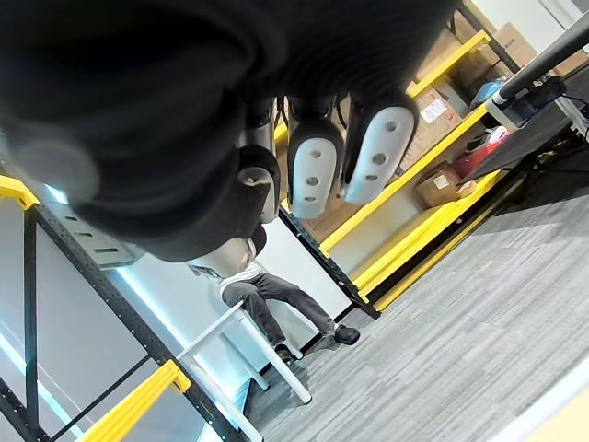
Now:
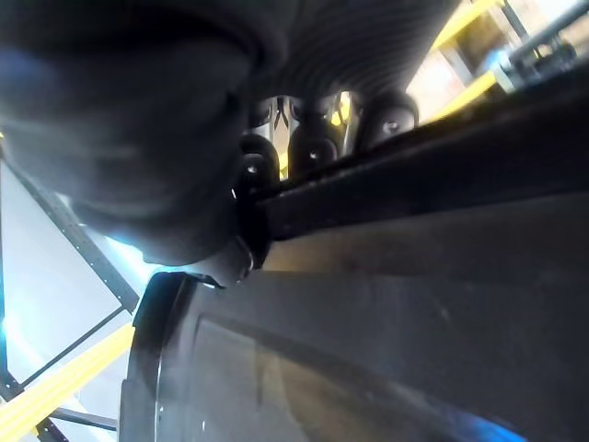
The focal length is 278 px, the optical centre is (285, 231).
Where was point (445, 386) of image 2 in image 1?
out of view
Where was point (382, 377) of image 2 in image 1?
out of view
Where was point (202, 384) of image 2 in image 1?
out of view
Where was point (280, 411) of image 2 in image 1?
out of view
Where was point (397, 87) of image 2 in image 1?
on the gripper
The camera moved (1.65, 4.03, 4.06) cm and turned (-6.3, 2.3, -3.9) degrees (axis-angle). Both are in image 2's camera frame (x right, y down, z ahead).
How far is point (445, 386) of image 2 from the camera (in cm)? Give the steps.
Match in image 1: out of view, so can't triangulate
Depth by eye ≈ 7.1 cm
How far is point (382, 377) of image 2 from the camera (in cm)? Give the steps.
Match in image 1: out of view, so can't triangulate
Depth by eye ≈ 8.3 cm
